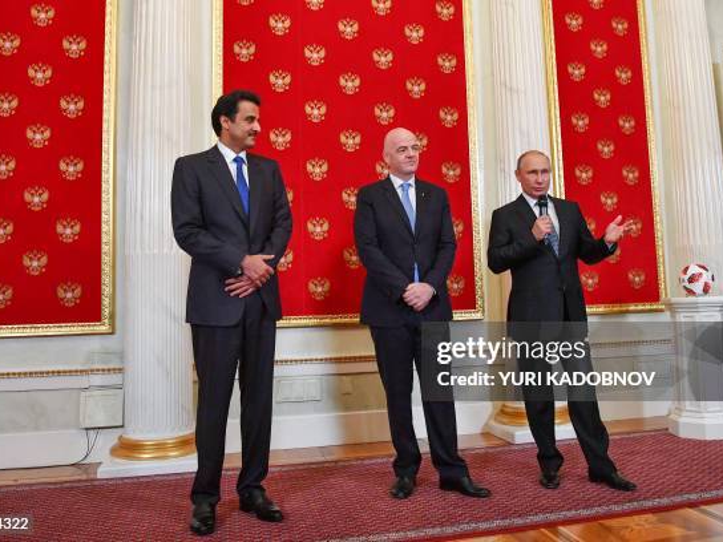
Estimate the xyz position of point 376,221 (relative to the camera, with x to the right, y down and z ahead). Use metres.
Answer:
(0.07, -0.23, 2.56)

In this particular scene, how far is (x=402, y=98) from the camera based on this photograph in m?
3.89

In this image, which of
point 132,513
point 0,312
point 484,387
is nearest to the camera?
point 132,513

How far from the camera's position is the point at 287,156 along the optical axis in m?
3.66

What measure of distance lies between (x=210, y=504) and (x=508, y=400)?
222 centimetres

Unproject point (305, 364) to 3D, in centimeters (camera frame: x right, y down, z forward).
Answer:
(-37, 61, 360)

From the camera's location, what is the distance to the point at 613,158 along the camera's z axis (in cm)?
426

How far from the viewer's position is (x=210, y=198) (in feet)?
7.18

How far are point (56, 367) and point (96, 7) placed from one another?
2257 mm

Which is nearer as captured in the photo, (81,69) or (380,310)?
(380,310)

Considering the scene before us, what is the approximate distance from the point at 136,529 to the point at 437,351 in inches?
56.1

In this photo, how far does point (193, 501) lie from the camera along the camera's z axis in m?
2.12

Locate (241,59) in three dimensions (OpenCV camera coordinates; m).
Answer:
(-0.79, -1.39, 3.64)

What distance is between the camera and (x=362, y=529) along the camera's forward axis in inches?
83.1

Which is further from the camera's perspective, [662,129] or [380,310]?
[662,129]

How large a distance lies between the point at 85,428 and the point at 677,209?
4317 mm

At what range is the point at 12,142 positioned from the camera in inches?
130

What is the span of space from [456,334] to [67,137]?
2821 millimetres

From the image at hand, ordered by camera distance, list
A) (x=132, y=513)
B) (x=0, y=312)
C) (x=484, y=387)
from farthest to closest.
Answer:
1. (x=484, y=387)
2. (x=0, y=312)
3. (x=132, y=513)

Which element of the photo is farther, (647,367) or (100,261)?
(647,367)

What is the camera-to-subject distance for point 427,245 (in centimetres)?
256

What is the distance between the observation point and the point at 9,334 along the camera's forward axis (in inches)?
127

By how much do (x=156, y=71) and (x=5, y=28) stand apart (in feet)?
3.52
